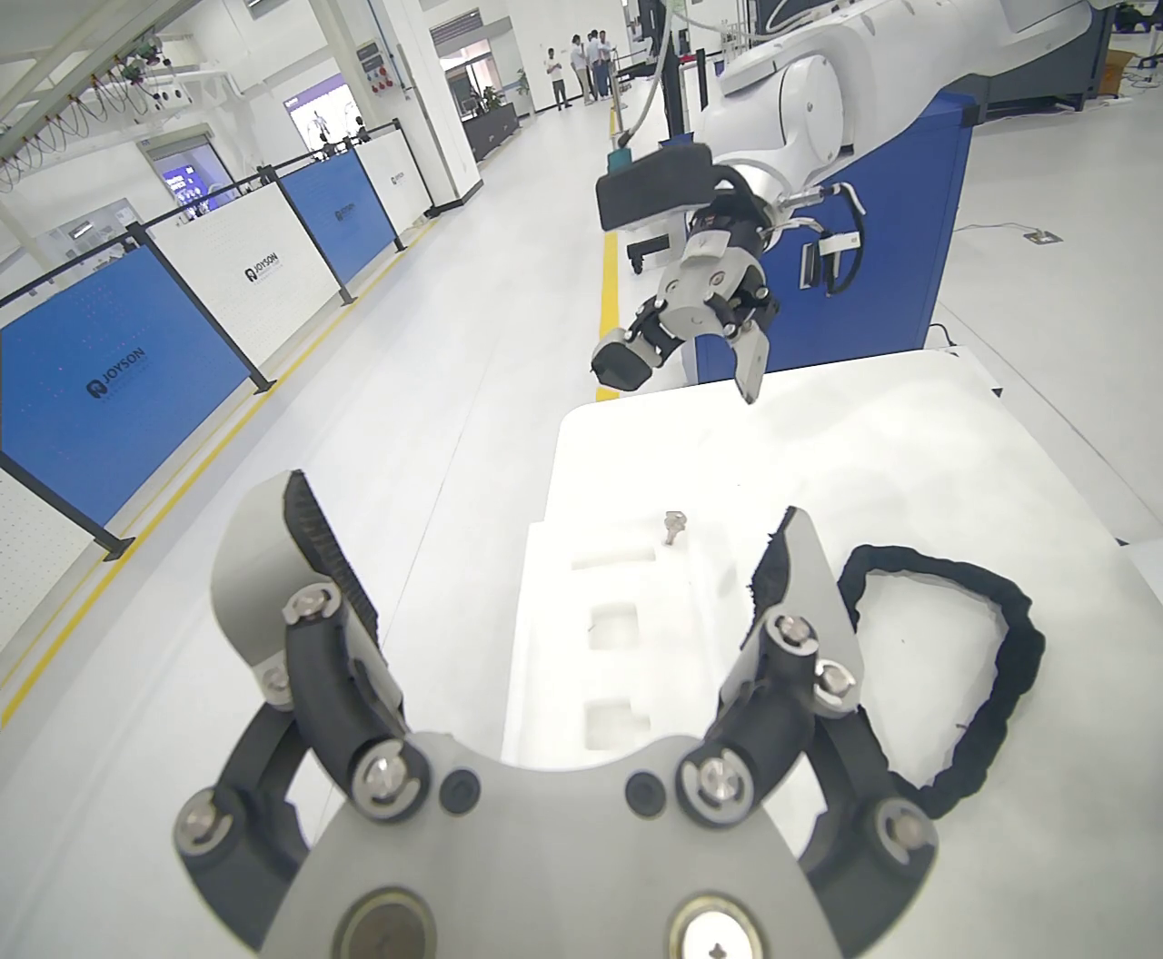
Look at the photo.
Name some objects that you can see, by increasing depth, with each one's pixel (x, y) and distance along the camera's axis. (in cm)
- black fabric loop: [1018, 655], 32.1 cm
- white foam tray: [626, 639], 41.9 cm
- small metal key: [675, 521], 48.5 cm
- blue cabinet: [909, 187], 91.1 cm
- white barrier panel: [250, 259], 300.0 cm
- blue barrier panel: [334, 197], 384.2 cm
- wall display screen: [185, 183], 458.6 cm
- white barrier panel: [392, 171], 464.7 cm
- wall display screen: [327, 110], 501.4 cm

